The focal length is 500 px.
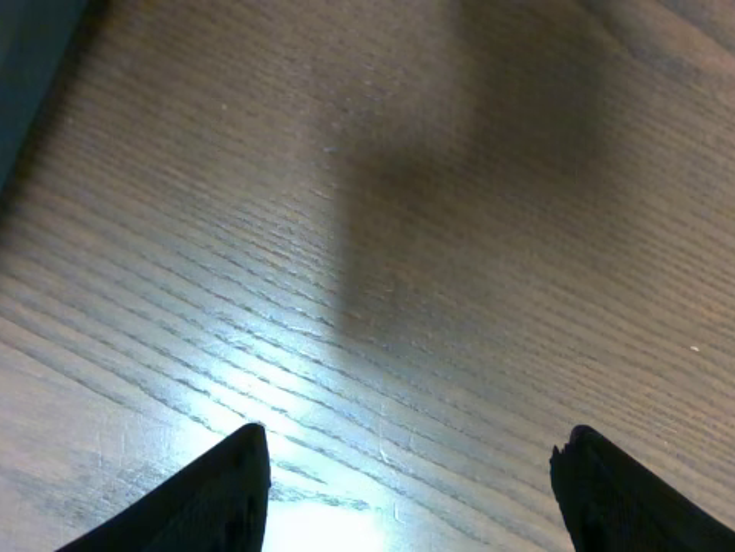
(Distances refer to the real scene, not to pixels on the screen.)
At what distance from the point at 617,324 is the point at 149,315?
0.164 metres

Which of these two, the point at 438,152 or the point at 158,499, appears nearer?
the point at 158,499

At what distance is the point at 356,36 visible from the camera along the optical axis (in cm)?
16.5

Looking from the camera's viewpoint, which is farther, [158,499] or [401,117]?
[401,117]

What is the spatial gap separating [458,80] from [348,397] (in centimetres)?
11.5

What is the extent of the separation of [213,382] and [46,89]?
0.107m

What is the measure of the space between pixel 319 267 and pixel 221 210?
37 mm

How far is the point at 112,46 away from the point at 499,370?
0.168 m

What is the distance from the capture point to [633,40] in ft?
0.535

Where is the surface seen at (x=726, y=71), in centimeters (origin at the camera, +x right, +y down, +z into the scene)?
(12.6, -7.2, 16.3)

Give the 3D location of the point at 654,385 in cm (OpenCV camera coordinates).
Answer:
(10.6, 4.0, 17.4)

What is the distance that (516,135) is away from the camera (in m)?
0.167

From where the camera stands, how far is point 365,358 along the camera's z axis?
175 mm

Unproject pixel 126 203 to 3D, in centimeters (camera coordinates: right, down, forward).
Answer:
(-7.9, -2.4, 17.1)

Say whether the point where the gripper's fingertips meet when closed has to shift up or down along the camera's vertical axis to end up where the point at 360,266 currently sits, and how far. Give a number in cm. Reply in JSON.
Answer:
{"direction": "up", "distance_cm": 3.7}

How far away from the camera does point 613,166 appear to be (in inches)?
6.58

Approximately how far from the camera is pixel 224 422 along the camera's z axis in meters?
0.178

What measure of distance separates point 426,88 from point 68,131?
0.118 meters

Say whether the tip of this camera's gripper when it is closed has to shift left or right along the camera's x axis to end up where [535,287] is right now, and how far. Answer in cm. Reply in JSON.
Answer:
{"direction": "right", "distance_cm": 5.2}

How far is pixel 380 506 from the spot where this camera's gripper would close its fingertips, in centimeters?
9.9

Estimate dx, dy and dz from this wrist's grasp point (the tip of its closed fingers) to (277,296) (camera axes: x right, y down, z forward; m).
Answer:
(-0.038, -0.027, 0.079)

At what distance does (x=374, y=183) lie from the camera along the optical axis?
169 millimetres

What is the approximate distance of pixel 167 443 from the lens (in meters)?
0.179

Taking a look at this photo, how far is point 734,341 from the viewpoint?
0.566 feet
